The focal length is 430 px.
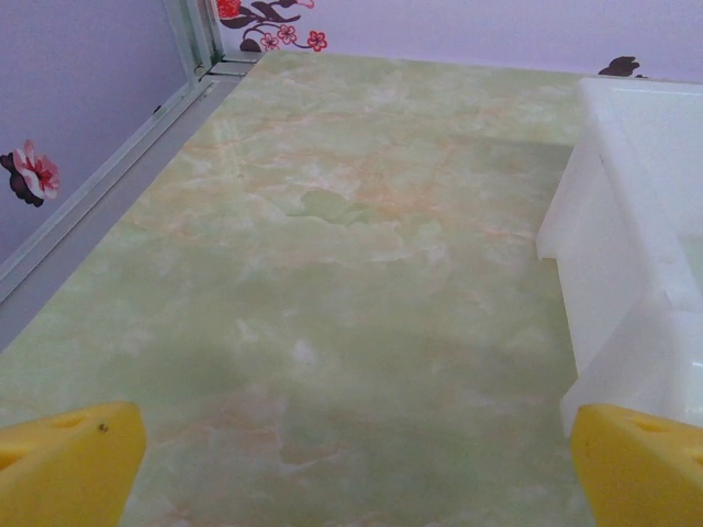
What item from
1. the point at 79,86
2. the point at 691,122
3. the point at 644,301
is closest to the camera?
the point at 644,301

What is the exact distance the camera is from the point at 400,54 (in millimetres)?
422

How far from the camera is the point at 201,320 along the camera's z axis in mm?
200

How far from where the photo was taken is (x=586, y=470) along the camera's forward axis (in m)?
0.089

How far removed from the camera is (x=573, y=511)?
14.4 cm

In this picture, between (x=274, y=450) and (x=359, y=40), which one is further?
(x=359, y=40)

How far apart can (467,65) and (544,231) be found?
225mm

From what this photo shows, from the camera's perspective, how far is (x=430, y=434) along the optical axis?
0.163m

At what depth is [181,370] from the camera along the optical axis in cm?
18.3

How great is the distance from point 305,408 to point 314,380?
13 millimetres

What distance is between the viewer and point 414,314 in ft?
0.656

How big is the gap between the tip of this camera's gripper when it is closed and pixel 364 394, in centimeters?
8.2

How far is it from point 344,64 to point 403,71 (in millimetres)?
55

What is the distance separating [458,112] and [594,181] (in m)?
0.176

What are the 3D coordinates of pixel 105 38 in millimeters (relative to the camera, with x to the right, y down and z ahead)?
(-196, -179, 340)

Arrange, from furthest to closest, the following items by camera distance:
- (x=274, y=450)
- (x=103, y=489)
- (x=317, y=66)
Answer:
(x=317, y=66) → (x=274, y=450) → (x=103, y=489)

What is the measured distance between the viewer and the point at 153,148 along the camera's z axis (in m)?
0.321

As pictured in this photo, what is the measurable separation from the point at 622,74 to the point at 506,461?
0.389 metres

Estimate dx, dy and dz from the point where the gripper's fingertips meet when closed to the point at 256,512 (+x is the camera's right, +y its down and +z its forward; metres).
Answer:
(-0.033, 0.055, 0.051)

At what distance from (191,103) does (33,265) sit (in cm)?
19.2

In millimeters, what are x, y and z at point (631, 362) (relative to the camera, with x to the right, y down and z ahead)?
(81, 29, 124)

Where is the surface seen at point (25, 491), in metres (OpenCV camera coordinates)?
(-0.048, 0.033, 0.063)

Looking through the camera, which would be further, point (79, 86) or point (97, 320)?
point (79, 86)

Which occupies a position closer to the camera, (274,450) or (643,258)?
(643,258)

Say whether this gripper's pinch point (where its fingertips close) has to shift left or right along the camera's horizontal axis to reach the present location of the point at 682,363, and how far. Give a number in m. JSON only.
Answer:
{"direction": "right", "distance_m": 0.074}

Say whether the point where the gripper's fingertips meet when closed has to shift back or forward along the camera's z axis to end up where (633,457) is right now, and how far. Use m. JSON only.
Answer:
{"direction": "back", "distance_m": 0.021}

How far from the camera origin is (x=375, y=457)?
15.8cm
